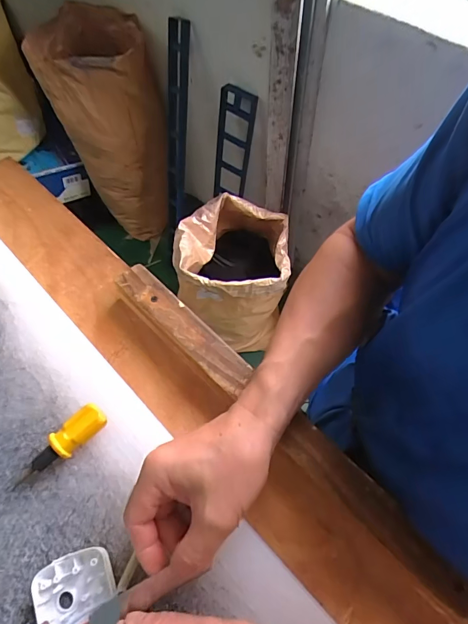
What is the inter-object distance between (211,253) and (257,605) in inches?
38.88

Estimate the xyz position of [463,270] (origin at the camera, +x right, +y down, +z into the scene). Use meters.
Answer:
(0.136, -0.025, 0.231)

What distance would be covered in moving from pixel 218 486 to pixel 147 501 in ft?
0.171

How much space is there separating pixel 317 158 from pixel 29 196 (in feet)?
2.628

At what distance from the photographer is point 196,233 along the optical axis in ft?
3.785

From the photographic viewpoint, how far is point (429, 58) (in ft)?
2.249

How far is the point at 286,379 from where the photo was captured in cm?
29.7

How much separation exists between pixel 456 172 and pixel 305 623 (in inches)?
13.49

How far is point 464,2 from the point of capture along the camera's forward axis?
0.842 metres

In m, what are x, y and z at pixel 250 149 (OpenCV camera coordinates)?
(0.052, -0.511, 1.224)

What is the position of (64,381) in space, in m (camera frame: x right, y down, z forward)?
(-0.168, 0.069, 0.386)

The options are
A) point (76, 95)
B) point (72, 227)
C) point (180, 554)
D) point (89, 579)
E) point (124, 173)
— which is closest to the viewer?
point (180, 554)

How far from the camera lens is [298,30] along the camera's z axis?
828mm

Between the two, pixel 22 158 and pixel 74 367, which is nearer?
pixel 74 367

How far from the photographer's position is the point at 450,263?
0.245 metres

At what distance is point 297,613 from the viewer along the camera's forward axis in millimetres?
302

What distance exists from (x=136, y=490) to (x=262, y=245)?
4.196 feet

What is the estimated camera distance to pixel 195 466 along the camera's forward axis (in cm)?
26.1

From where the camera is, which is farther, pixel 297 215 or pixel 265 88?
pixel 297 215

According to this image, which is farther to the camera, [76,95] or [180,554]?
[76,95]

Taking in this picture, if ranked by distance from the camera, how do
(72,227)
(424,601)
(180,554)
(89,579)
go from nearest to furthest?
(180,554) < (89,579) < (424,601) < (72,227)

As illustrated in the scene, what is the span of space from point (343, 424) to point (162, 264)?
1453 mm

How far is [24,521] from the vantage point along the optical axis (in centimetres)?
33.6
